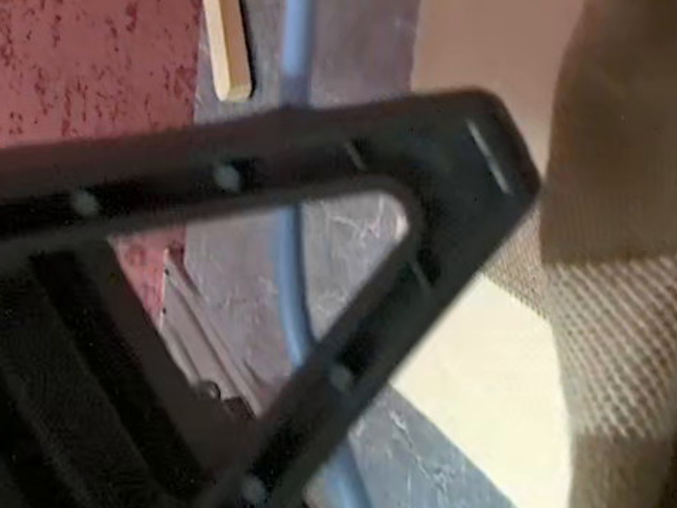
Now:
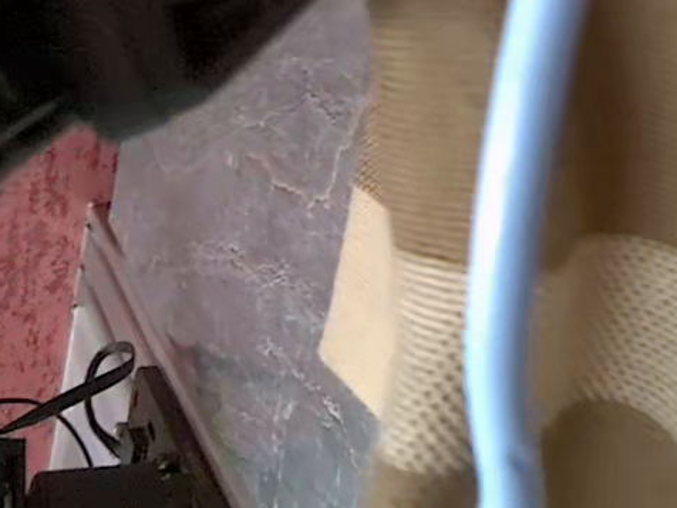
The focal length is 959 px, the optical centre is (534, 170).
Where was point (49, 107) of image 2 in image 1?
moved
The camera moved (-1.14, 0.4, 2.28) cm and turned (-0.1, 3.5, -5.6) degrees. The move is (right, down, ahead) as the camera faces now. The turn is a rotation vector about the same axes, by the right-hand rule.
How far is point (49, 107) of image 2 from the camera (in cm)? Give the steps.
Same point in image 1: it moved, so can't triangulate
Depth by eye ≈ 12.6 cm
